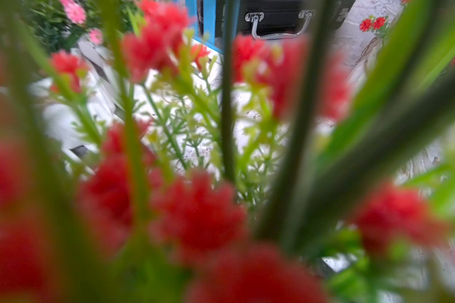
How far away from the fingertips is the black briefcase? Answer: 37.6 cm
